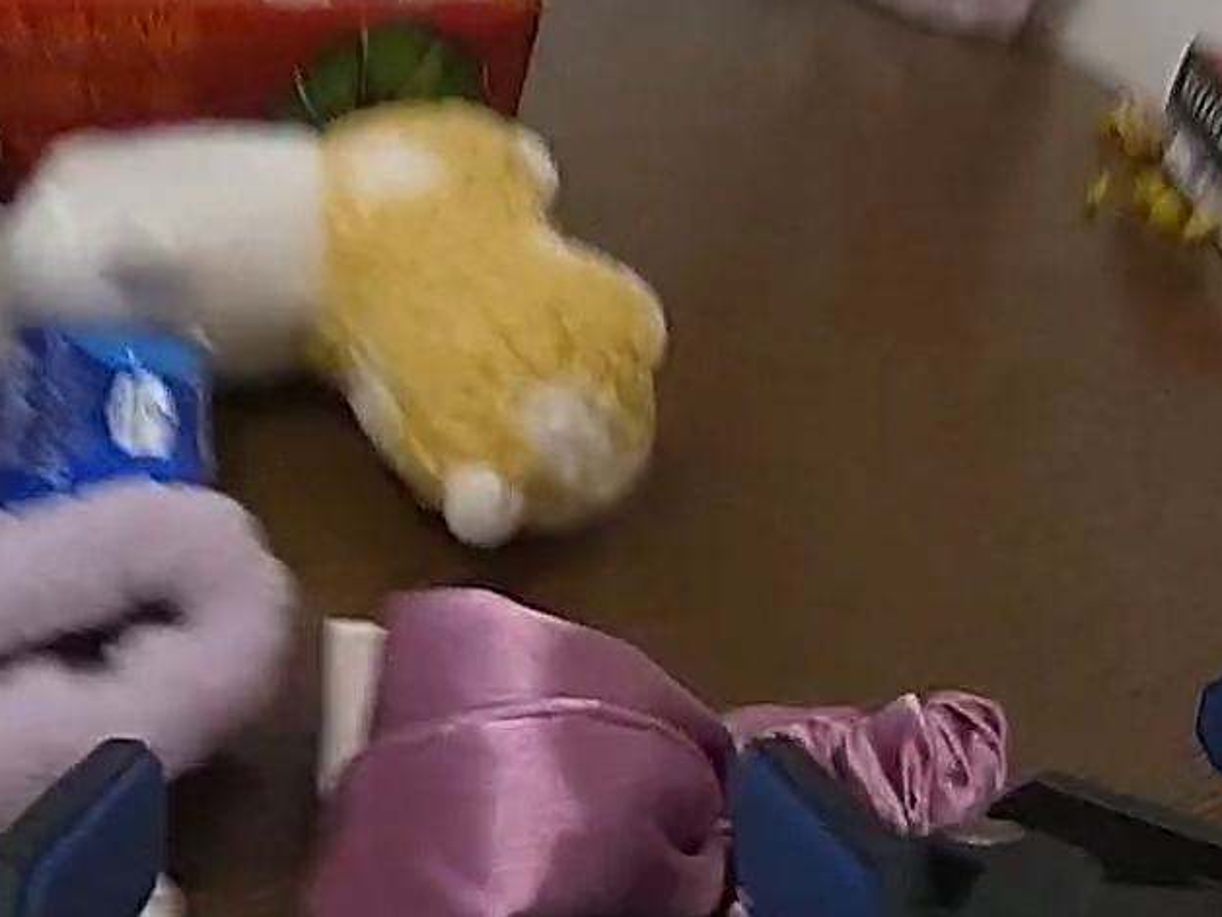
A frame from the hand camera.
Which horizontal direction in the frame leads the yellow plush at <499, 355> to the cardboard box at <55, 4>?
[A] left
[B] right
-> A
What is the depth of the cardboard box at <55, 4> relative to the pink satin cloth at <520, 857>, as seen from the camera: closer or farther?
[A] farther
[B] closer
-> A
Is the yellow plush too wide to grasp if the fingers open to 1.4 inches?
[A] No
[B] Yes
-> B
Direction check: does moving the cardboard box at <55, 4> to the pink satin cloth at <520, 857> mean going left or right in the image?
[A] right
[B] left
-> A
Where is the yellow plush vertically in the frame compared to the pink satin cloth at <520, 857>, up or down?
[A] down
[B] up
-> B
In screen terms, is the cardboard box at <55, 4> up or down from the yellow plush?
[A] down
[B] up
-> B
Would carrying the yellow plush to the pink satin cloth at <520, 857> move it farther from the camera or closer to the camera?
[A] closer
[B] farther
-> A
